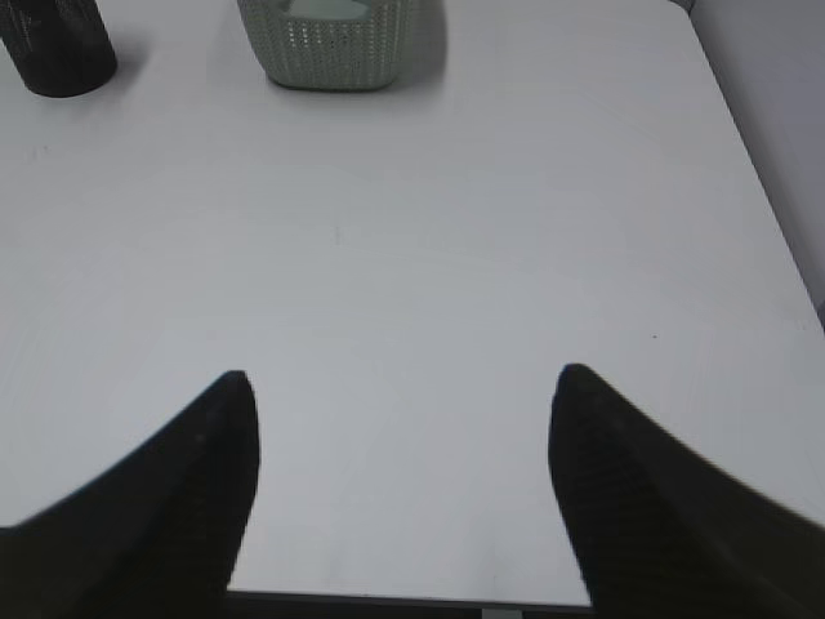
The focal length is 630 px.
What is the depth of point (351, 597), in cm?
30.7
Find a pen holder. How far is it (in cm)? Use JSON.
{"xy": [56, 39], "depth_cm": 49.5}
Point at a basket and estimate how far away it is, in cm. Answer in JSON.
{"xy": [313, 54], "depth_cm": 50.8}
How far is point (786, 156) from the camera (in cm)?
50.3
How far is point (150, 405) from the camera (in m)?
0.36
